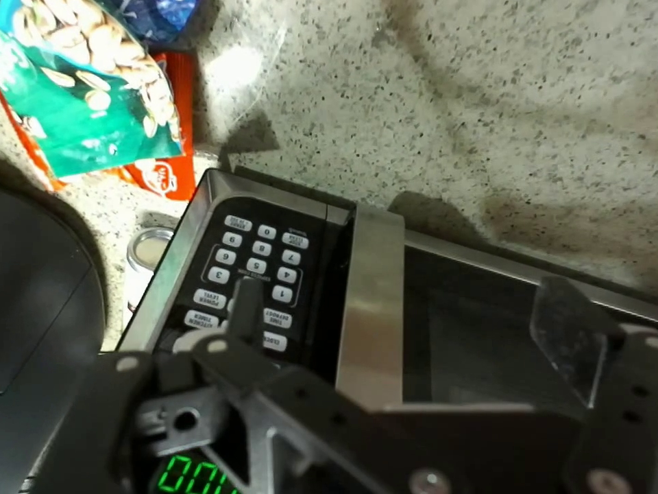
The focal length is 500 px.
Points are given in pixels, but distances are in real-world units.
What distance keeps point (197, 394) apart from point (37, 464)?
1.462 ft

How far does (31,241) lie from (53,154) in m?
0.087

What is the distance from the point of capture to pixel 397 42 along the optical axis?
0.305 metres

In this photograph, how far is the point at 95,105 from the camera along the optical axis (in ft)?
1.022

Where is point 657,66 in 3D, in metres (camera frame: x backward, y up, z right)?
(-0.299, 0.104, 0.189)

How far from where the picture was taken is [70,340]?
43.6 centimetres

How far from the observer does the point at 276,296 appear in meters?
0.286

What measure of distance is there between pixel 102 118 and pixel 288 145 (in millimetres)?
125

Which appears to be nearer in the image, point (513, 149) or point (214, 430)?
point (214, 430)

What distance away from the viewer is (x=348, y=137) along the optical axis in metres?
0.353

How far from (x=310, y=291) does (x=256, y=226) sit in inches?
2.27

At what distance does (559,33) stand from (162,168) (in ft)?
0.867

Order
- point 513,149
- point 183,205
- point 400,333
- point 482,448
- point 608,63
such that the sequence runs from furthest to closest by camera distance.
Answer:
point 183,205, point 513,149, point 608,63, point 400,333, point 482,448

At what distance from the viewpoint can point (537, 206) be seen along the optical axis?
376 mm

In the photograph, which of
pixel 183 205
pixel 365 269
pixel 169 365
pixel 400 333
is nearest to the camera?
pixel 169 365

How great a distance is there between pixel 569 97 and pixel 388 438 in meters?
0.303

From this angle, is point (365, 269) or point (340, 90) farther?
point (340, 90)

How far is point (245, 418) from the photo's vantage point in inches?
3.82

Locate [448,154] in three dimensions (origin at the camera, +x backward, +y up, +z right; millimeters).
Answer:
(-354, 64, 83)

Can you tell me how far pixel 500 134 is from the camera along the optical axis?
1.113 feet

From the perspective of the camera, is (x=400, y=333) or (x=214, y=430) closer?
(x=214, y=430)

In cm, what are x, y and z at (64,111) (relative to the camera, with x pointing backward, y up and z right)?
(-32.0, 8.8, -17.2)

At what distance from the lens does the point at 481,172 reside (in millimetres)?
361
